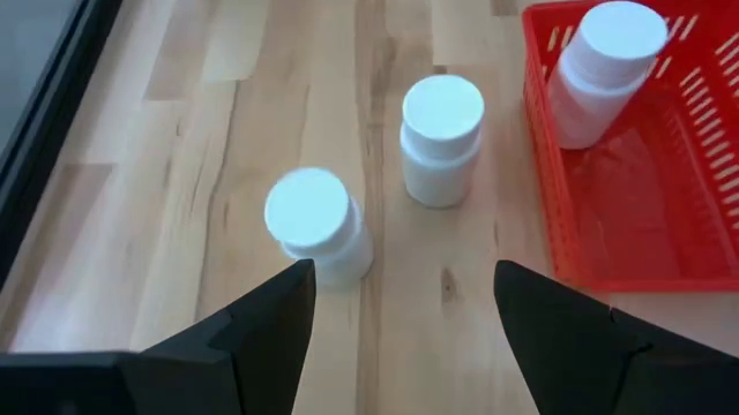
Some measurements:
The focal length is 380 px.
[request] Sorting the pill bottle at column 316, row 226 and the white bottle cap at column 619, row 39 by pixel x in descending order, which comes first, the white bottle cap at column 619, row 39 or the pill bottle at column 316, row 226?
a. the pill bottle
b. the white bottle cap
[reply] b
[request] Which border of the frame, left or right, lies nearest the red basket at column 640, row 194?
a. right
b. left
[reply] a
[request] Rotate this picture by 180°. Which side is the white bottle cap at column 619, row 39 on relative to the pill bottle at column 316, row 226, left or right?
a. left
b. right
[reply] a
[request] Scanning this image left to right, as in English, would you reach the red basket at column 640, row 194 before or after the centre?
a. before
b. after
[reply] b
